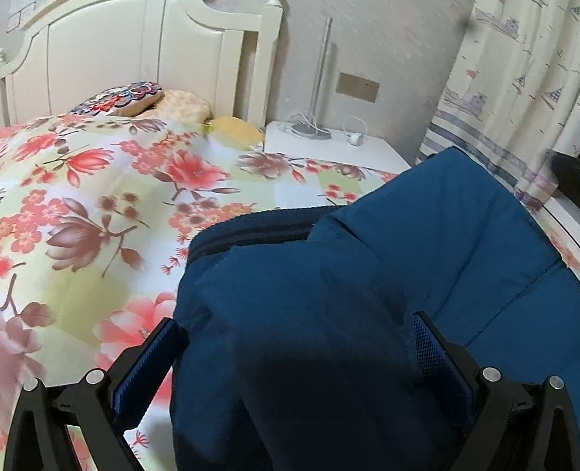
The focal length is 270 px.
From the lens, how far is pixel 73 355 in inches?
4.23

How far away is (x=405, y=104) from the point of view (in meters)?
1.01

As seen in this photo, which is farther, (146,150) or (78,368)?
(146,150)

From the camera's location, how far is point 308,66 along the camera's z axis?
2.971 ft

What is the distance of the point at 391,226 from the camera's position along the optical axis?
0.14 metres

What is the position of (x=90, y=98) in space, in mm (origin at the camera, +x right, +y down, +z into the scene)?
(-692, -484, 654)

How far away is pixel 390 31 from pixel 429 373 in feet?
3.91

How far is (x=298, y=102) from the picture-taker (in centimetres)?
100.0

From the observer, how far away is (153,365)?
3.16 inches

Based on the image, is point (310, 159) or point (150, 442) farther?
point (310, 159)

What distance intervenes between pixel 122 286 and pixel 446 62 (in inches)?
53.06

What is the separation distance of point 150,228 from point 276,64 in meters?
0.95

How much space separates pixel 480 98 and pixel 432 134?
0.24 meters

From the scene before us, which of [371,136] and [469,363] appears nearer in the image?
[469,363]

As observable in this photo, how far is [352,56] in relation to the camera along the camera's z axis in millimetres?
884

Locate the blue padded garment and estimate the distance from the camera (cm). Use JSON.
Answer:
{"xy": [422, 262], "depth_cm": 12.8}

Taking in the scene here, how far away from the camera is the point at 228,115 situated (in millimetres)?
972

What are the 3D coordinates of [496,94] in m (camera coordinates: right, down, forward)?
(0.718, -0.505, 0.634)
